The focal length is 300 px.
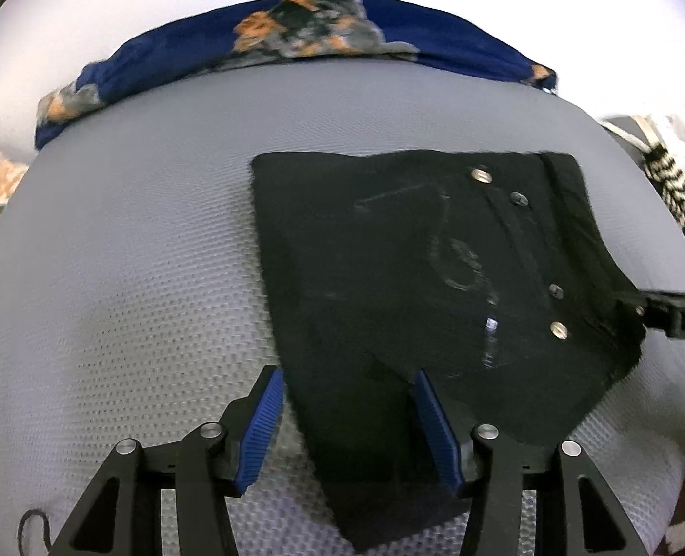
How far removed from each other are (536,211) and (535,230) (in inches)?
0.61

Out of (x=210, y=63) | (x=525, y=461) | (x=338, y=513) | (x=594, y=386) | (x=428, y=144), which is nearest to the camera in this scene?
(x=525, y=461)

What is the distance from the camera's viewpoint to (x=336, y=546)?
100mm

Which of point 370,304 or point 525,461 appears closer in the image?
point 525,461

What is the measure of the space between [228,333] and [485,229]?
160 mm

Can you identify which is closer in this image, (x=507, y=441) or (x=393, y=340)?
(x=507, y=441)

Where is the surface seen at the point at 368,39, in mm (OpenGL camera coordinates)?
(37, 362, -348)

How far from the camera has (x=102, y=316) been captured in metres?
0.154

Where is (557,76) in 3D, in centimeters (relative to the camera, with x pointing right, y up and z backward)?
(47.7, 46.3, -42.6)

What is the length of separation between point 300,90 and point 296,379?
33.0 centimetres

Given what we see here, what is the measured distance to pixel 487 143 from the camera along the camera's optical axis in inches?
10.87

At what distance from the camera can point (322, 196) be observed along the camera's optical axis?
17.1 centimetres

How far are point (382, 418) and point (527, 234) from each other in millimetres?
140

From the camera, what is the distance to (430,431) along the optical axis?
0.291 feet

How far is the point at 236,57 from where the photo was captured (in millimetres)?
346

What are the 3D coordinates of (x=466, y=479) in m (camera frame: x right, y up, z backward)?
(0.031, -0.050, -0.058)

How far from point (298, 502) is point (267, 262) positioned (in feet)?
0.409

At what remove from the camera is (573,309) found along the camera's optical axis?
14.6 cm

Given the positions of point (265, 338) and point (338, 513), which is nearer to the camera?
point (338, 513)

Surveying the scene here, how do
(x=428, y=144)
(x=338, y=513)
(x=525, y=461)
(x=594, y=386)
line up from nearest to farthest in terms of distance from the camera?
(x=525, y=461), (x=338, y=513), (x=594, y=386), (x=428, y=144)

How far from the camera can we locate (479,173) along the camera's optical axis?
17.7 cm

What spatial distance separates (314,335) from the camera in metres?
0.138

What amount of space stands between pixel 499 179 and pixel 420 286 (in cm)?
10.1
